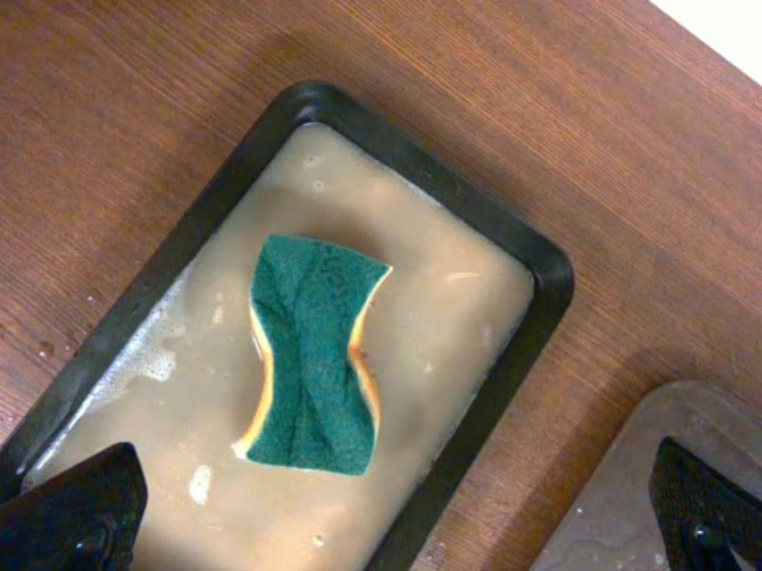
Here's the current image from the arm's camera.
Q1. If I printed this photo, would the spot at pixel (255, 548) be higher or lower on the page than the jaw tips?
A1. lower

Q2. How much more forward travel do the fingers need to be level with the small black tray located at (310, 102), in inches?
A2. 8.9

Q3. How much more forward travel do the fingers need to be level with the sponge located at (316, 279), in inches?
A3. 6.5

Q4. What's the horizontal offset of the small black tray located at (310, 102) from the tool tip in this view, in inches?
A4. left: 2.0

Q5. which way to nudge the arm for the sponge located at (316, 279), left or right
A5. left

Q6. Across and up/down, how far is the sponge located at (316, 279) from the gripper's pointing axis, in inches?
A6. left: 1.7, down: 1.6

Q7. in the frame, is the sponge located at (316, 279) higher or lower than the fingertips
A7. higher

